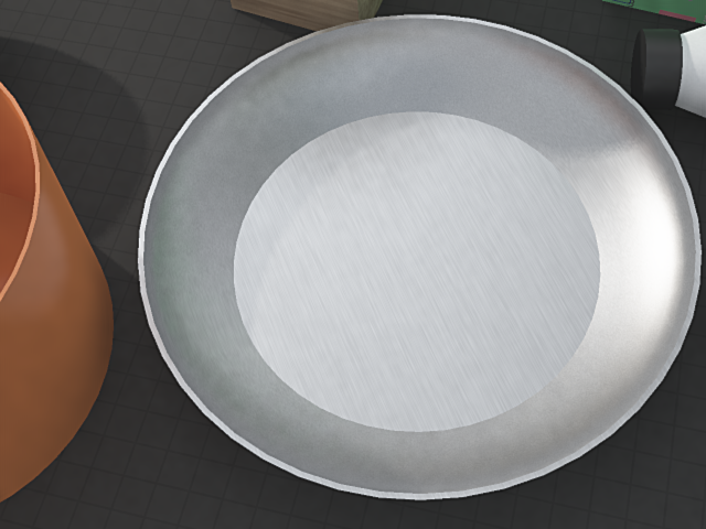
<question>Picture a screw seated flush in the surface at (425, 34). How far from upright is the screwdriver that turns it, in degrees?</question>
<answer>54</answer>
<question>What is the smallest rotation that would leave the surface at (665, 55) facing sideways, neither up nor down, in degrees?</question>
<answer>70</answer>
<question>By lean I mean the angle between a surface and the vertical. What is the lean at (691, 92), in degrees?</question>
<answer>15</answer>
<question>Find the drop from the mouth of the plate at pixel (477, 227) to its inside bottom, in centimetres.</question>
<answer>2.3</answer>
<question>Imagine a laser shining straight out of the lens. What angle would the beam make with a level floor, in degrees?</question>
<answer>61</answer>
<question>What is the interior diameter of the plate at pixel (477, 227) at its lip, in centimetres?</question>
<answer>19.0</answer>
